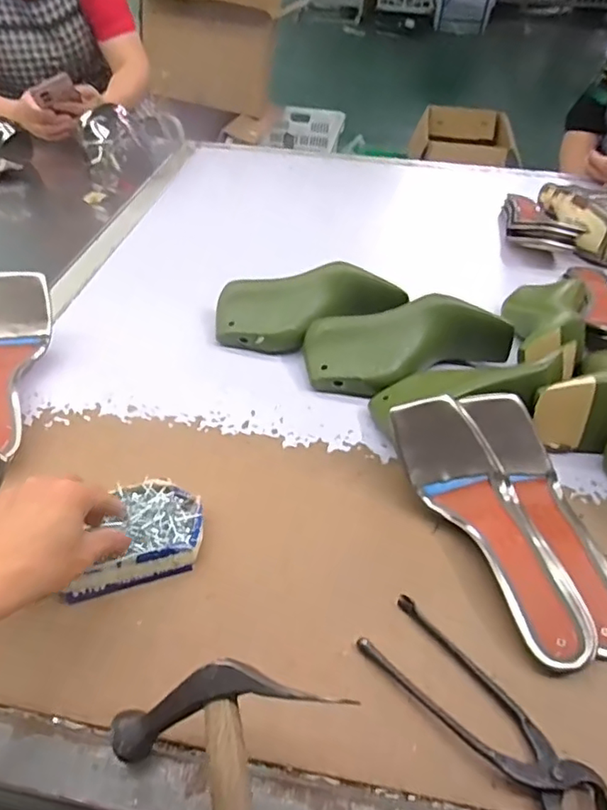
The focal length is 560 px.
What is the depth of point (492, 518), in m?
0.442
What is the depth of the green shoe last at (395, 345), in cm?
63.5
